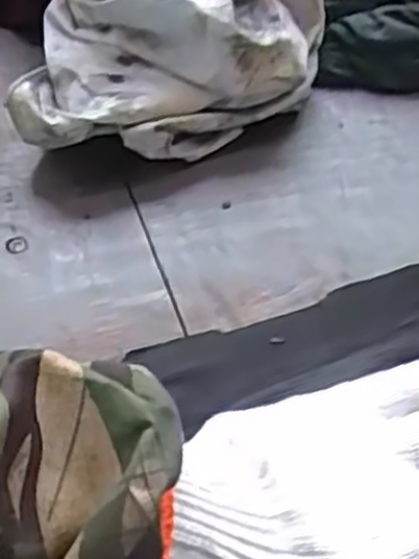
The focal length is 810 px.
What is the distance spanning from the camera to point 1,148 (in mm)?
467

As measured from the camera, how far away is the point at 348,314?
40.0 centimetres

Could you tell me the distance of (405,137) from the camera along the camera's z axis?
1.587ft

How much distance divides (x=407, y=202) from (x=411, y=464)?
0.177 m

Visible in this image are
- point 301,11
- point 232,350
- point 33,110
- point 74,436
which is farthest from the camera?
point 301,11

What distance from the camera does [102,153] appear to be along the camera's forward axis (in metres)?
0.471

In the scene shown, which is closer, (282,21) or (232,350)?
(232,350)

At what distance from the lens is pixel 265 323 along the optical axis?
1.298 ft

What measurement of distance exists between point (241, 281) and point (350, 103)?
15.3 centimetres

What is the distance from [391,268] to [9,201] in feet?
0.682

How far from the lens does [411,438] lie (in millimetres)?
326

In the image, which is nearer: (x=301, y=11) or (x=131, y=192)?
(x=131, y=192)

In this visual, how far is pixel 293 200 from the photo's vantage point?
1.463 feet

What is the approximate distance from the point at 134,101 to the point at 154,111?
0.041 feet

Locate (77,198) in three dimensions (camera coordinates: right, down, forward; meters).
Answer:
(-0.074, -0.045, 0.443)

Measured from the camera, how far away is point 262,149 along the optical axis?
47.5 cm

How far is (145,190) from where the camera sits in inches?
17.71

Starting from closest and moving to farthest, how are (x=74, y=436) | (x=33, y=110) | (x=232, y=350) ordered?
(x=74, y=436), (x=232, y=350), (x=33, y=110)

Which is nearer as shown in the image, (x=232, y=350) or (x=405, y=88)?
(x=232, y=350)

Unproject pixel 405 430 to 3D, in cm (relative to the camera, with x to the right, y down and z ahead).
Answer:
(7.6, 5.9, 32.8)

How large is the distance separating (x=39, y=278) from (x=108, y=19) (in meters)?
0.170

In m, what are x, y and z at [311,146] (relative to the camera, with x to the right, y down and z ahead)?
(0.058, -0.077, 0.472)

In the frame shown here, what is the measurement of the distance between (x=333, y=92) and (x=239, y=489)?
0.296 meters
